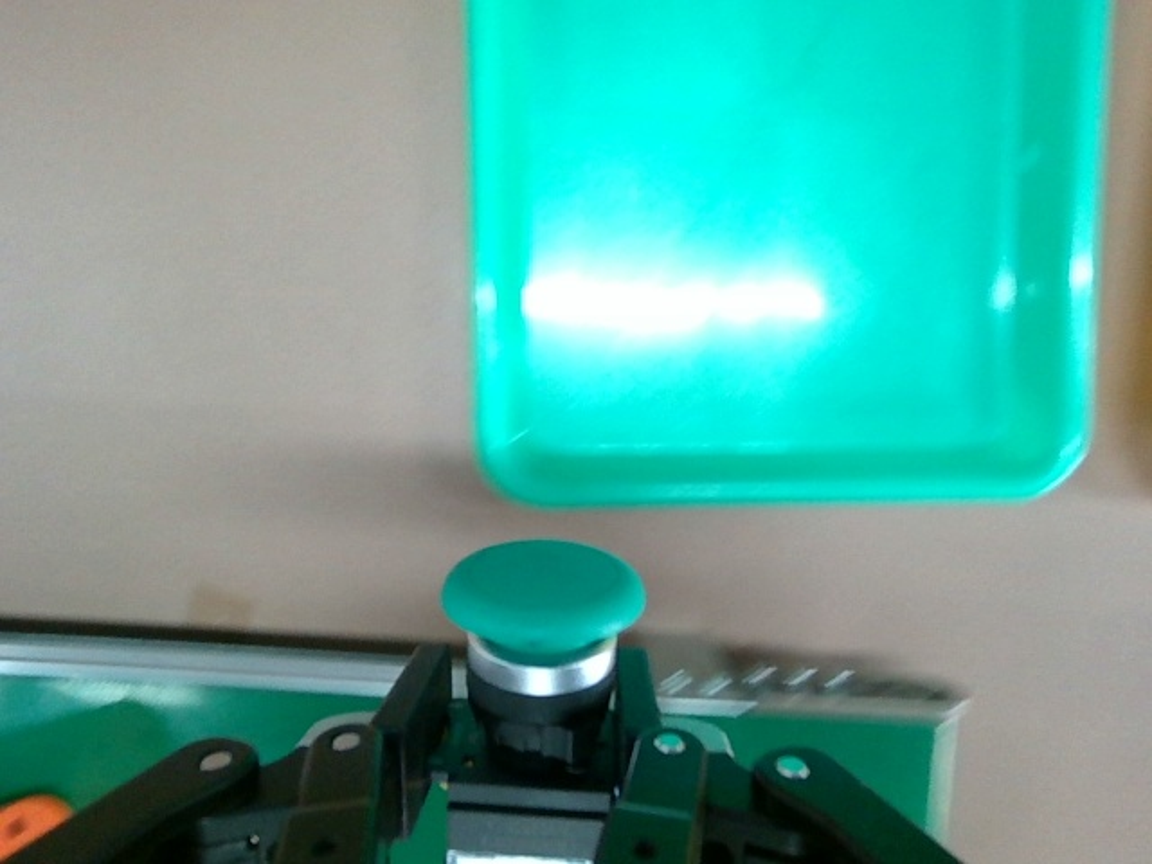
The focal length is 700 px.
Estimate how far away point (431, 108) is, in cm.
29.8
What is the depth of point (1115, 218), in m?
0.301
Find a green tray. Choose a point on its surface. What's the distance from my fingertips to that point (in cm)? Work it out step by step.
Where the fingertips would meet: at (534, 688), depth ≈ 16.4 cm
Green tray: at (783, 252), depth ≈ 30.2 cm
Forward = object depth − fingertip depth = 30.2 − 16.4 = 13.8 cm
Right of the fingertips ≈ 9.9 cm
Down from the fingertips ≈ -13.9 cm
Total distance = √(forward² + right² + down²) = √(13.8² + 9.9² + (-13.9)²) = 21.9 cm
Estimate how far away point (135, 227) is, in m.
0.303
